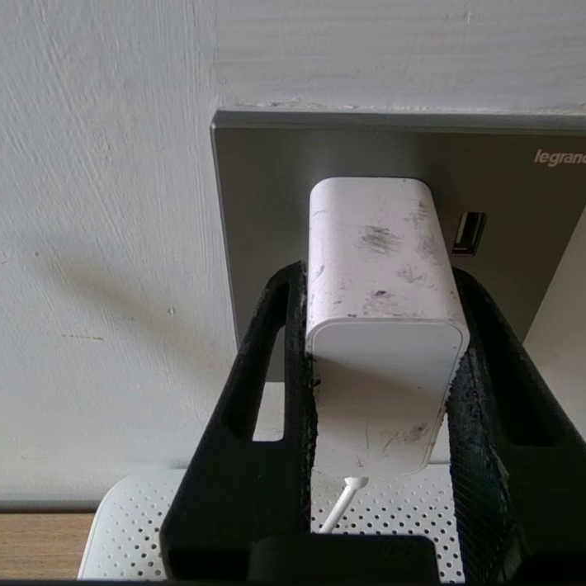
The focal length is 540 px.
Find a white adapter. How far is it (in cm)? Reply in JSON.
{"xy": [380, 264], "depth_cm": 10.3}
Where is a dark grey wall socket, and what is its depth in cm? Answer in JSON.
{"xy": [539, 215], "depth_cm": 13.0}
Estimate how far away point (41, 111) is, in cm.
11.8
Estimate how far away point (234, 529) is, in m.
0.07
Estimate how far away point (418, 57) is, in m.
0.11
